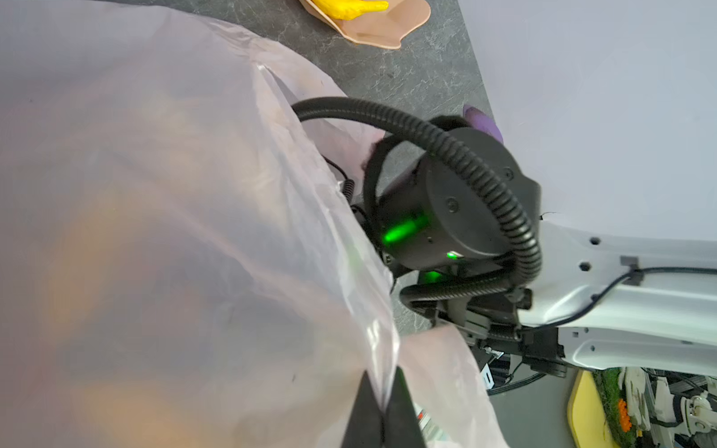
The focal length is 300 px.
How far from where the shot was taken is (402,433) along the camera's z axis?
6.9 cm

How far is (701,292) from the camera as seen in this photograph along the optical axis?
0.434 feet

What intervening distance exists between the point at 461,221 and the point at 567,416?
0.746 metres

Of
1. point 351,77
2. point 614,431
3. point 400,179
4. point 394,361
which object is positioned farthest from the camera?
point 614,431

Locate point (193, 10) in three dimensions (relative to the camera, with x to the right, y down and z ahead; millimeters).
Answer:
(-150, -183, 279)

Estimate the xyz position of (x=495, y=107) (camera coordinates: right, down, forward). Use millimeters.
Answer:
(287, -227, 611)

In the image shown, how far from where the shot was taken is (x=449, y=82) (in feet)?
1.673

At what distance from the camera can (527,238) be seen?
0.113 m

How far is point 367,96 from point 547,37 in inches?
14.78

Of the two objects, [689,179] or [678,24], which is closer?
[678,24]

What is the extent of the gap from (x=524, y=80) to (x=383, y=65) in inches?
12.67

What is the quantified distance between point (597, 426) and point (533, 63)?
0.769m

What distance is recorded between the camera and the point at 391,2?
379mm

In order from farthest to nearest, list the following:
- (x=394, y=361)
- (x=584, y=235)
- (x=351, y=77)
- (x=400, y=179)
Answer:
(x=351, y=77) > (x=584, y=235) > (x=400, y=179) > (x=394, y=361)

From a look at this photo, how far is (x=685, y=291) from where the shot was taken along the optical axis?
0.135 metres

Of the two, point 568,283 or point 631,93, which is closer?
point 568,283

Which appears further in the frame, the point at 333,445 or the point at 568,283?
the point at 333,445

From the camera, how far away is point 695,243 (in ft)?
0.468

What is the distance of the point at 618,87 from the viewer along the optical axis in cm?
48.0

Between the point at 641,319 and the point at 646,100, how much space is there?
0.515 metres

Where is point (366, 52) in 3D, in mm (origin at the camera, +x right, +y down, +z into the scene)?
(11, -216, 400)

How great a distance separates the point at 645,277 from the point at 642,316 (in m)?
0.019

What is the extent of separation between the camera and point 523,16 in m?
0.518
